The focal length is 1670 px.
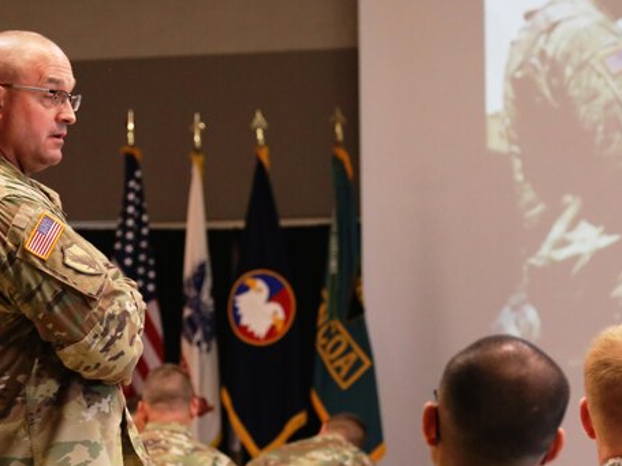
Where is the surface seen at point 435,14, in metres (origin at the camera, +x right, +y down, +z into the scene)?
(0.66, -1.16, 8.87)

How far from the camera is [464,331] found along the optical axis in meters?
8.76

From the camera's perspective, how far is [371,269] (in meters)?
8.95

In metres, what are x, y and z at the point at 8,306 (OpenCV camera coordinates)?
(-0.55, 0.14, 3.11)

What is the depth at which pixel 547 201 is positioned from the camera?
8652 mm

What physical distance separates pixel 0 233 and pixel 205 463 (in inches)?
111

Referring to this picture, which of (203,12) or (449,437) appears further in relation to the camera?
(203,12)

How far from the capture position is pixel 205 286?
900cm

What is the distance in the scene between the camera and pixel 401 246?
8901 mm

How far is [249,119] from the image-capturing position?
9.53 m

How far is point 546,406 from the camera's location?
2198 millimetres

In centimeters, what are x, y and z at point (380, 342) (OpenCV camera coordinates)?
(37, 58, 893)

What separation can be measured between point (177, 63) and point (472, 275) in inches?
86.2

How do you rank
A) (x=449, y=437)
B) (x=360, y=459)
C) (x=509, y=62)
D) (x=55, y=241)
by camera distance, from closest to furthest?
(x=449, y=437) < (x=55, y=241) < (x=360, y=459) < (x=509, y=62)

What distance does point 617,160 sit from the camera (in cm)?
852

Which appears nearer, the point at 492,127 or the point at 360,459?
the point at 360,459

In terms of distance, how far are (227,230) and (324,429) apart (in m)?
2.30

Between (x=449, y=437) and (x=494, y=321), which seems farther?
(x=494, y=321)

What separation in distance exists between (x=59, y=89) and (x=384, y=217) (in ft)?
18.5

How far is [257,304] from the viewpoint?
902 centimetres

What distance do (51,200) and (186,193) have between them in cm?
629

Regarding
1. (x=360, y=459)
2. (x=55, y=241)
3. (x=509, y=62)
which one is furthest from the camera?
(x=509, y=62)

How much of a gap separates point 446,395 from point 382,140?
6.76 metres
